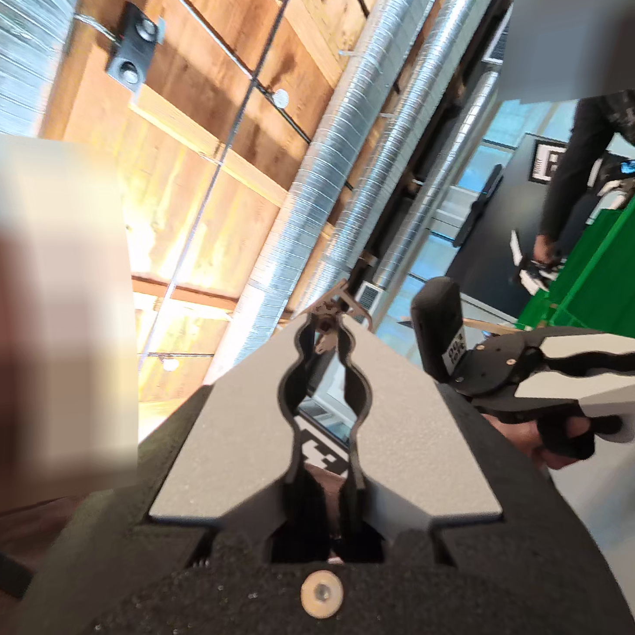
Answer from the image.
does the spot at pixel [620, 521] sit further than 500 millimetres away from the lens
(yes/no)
No.
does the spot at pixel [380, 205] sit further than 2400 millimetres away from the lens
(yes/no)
Yes.
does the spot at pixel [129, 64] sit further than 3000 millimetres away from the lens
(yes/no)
No.
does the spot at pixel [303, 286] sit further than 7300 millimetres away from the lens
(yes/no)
No.
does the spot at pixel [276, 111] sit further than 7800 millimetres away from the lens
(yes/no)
No.
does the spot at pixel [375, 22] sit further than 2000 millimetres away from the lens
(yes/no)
Yes.
